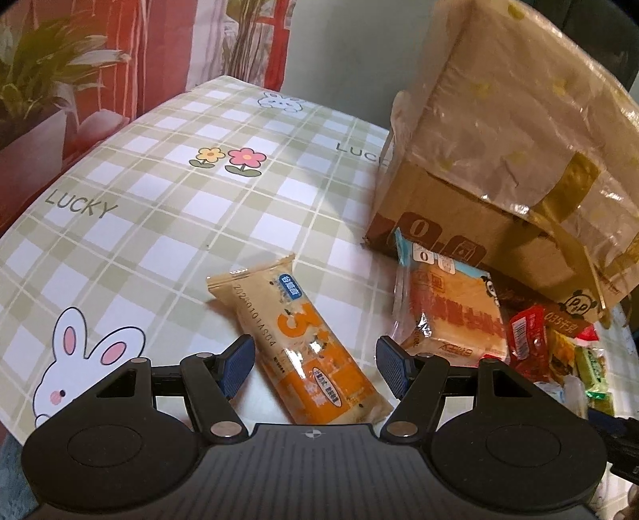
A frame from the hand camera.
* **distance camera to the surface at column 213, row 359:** 4in
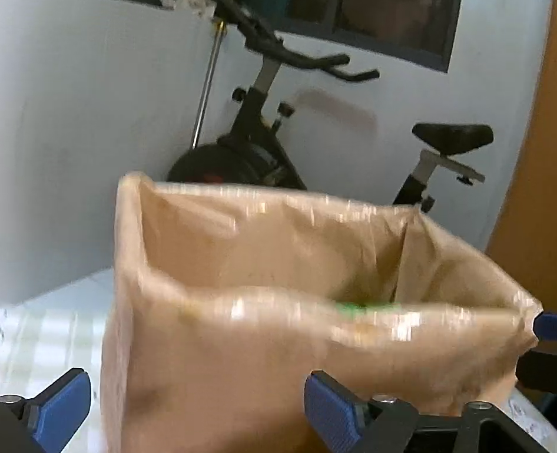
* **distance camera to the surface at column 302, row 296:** 17in
